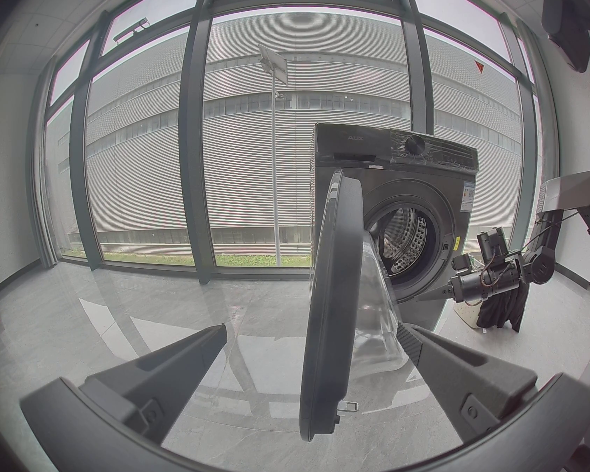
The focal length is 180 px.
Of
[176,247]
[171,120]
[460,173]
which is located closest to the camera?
[460,173]

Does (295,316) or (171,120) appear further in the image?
(171,120)

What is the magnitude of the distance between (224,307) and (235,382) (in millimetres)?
482

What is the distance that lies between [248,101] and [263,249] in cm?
99.6

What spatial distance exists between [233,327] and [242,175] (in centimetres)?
89.7

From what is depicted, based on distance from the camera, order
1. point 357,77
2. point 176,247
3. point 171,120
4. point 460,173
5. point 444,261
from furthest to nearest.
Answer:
point 176,247 → point 171,120 → point 357,77 → point 444,261 → point 460,173

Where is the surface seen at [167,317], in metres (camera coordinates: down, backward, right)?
(0.457, -0.863, -0.727)

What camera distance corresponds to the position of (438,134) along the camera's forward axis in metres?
0.933

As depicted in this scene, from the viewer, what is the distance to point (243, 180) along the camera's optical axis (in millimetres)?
1141

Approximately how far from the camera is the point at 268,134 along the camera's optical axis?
104.4 cm

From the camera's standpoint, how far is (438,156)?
42.7 centimetres

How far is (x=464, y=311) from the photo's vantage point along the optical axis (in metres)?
0.692

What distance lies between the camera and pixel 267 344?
73.3 centimetres

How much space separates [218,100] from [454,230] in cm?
145.8

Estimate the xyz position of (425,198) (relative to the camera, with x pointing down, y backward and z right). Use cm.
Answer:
(-11.8, -48.0, 40.7)

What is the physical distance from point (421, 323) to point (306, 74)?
1506mm

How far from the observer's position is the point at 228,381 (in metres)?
0.550

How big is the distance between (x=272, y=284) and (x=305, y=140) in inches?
37.95

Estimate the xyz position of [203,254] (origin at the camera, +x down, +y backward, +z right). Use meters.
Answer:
(0.129, -1.173, -0.631)

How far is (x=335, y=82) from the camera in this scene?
2.972 ft

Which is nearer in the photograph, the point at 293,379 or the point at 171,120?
the point at 293,379

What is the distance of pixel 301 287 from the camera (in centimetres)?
116.7

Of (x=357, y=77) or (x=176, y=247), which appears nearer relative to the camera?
(x=357, y=77)
